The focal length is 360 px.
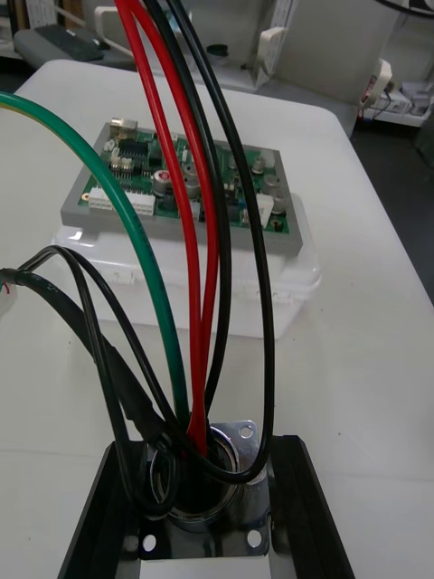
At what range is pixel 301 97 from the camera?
167.4 centimetres

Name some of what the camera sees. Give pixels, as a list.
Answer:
- board (193, 182)

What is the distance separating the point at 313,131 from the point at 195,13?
6.753 ft

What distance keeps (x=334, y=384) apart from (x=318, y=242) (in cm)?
24.0

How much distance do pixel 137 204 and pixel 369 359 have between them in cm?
31.0

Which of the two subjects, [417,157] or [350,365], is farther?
[417,157]

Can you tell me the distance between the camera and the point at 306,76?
1662mm

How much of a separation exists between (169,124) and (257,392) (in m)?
0.569

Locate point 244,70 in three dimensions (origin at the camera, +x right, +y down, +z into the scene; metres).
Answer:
(0.217, -1.551, 2.500)

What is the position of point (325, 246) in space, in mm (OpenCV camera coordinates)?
(170, -63, 538)

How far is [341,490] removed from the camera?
306mm

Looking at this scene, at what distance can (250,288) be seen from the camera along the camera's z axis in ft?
1.028

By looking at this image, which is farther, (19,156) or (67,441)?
(19,156)

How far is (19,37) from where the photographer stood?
1.520 meters

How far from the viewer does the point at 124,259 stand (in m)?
0.299

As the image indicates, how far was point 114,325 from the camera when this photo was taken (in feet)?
1.225

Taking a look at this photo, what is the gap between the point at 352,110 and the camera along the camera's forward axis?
5.581 feet

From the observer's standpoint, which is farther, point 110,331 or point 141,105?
point 141,105
